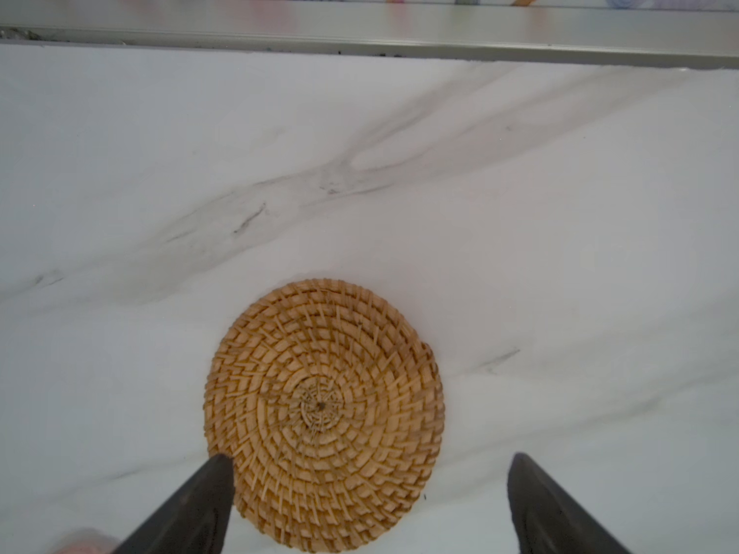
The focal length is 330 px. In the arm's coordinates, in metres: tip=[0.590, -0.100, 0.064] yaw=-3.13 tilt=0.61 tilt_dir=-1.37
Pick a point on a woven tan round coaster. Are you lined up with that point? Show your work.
Woven tan round coaster: pixel (324, 398)
Spot straight below the gripper: (381, 430)
Offset right in the image ≈ -0.025 m
Offset up in the image ≈ 0.012 m
Image right, in the arm's axes = (cos(yaw), sin(yaw)) = (cos(-3.13), sin(-3.13)) = (-1.000, -0.012)
Image up, in the arm's axes = (-sin(yaw), cos(yaw)) = (0.012, -1.000)
Move = offset right * image right + offset up * image up = -0.025 * (-1.000, -0.012) + 0.012 * (0.012, -1.000) = (0.025, -0.012) m
New position = tip + move = (0.590, -0.100) + (0.025, -0.012) = (0.615, -0.112) m
Length of the move = sqrt(0.025^2 + (-0.012)^2) = 0.028 m
Lined up (within 0.02 m)? 0.028 >= 0.02, so no
